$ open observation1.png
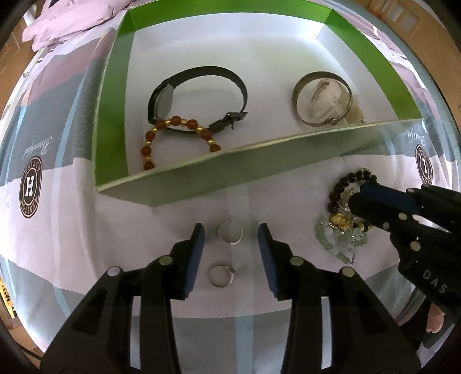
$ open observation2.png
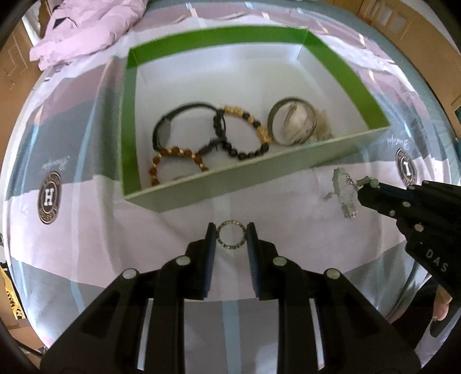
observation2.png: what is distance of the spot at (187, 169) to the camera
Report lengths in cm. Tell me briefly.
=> The spot at (187, 169) sits 18 cm from the camera.
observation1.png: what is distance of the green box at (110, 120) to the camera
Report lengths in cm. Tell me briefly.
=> Relative to the camera, the green box at (110, 120) sits at a depth of 8 cm.
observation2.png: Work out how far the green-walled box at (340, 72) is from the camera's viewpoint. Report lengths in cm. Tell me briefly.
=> The green-walled box at (340, 72) sits 18 cm from the camera.
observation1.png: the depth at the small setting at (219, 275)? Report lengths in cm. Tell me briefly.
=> The small setting at (219, 275) has a depth from the camera of 12 cm.
